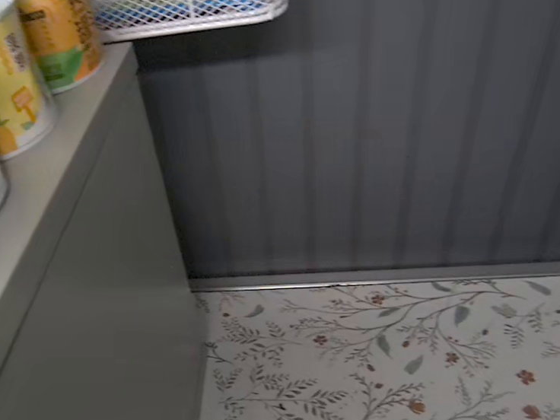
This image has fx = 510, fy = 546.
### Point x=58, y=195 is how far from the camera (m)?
Approximately 0.252 m.

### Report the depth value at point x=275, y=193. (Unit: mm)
Approximately 647 mm.

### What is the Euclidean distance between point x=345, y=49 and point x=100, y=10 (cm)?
Approximately 25.1 cm.

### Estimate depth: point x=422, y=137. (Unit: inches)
Approximately 23.9 in.

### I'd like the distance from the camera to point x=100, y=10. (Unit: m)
Approximately 0.396 m.

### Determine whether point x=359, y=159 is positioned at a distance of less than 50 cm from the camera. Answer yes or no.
No.

